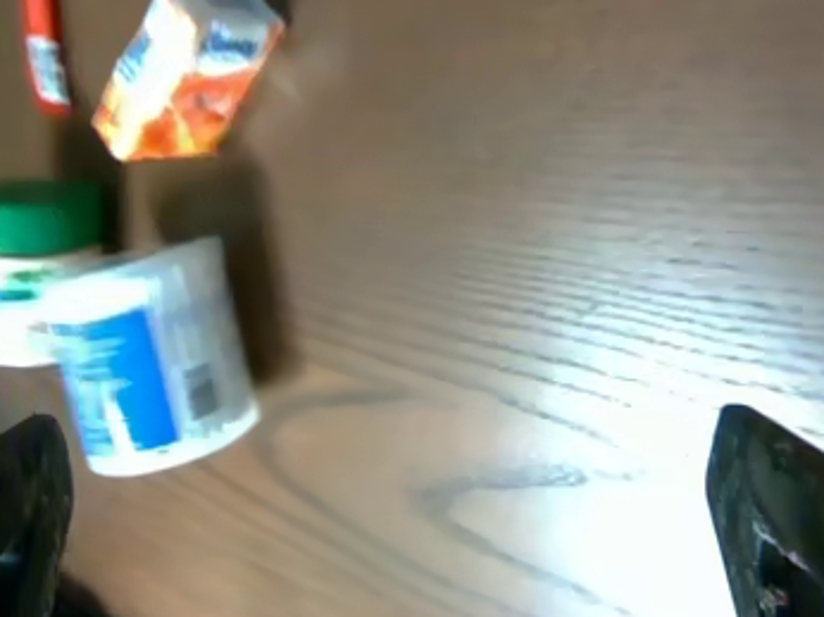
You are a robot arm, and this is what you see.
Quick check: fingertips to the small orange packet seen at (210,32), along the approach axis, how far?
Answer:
21.2 centimetres
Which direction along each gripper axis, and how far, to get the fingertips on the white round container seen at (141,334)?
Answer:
left 9.4 centimetres, down 10.5 centimetres, forward 18.2 centimetres
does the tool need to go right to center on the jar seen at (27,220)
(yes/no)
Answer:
no
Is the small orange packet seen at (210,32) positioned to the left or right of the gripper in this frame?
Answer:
left
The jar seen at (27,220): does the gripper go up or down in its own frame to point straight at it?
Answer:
down
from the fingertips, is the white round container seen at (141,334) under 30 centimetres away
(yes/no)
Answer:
yes
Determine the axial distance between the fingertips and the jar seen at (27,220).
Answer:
25.7 centimetres
